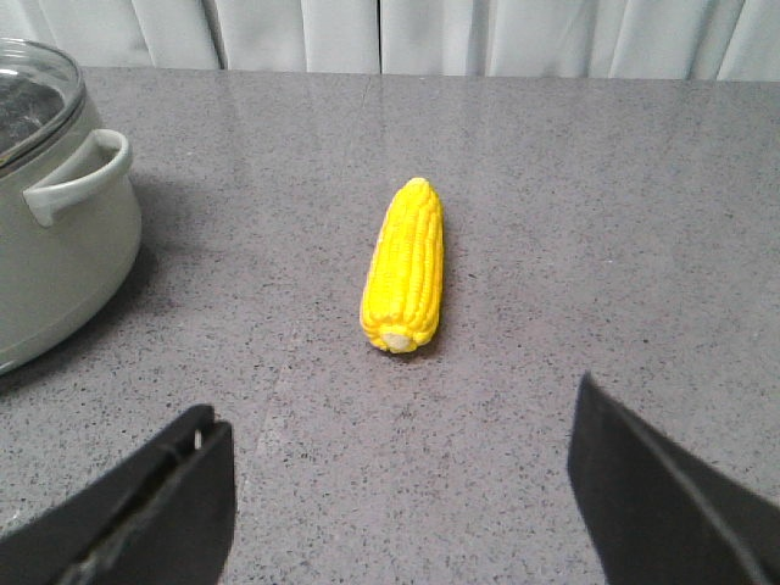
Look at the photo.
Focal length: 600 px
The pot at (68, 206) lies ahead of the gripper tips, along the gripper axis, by 23.2 cm.
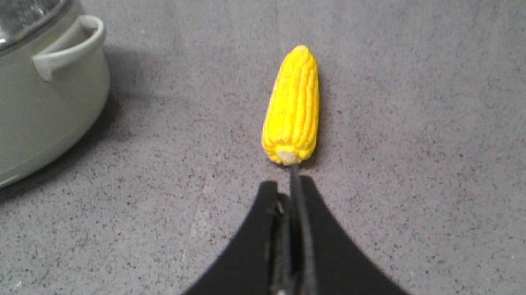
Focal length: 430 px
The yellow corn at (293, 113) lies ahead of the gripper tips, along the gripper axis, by 27.3 cm.
